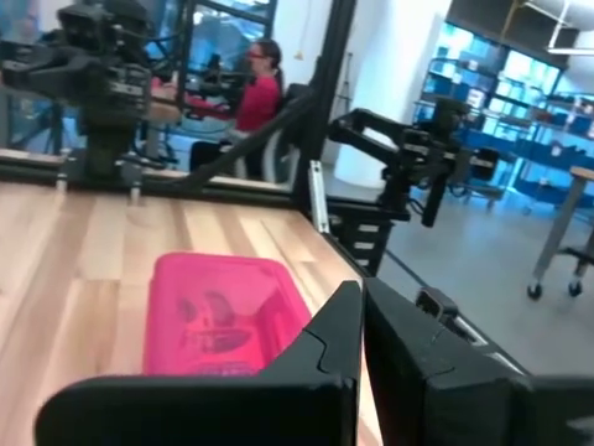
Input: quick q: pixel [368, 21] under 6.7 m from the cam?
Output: Yes
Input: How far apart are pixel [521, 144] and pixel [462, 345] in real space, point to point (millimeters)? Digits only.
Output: 6165
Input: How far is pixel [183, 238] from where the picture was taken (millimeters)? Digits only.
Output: 593
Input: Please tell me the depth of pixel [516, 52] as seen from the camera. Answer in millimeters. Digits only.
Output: 5125
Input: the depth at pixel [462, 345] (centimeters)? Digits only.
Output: 6.6
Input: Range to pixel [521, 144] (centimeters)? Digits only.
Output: 530.1
